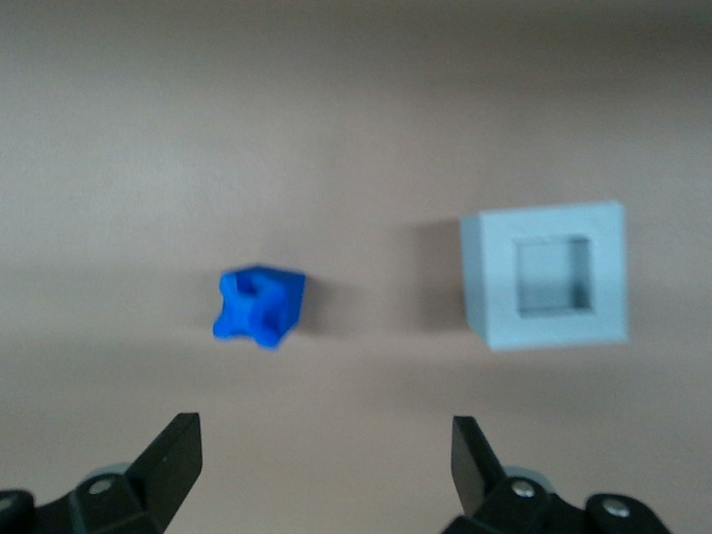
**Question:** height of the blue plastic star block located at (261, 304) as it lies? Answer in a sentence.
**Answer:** It stands 3.4 inches high.

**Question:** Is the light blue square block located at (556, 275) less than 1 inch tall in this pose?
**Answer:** Nope.

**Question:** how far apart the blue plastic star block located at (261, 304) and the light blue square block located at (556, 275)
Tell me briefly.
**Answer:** 7.9 inches

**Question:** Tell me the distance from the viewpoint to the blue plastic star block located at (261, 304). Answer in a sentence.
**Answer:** The camera is 11.2 inches from the blue plastic star block located at (261, 304).

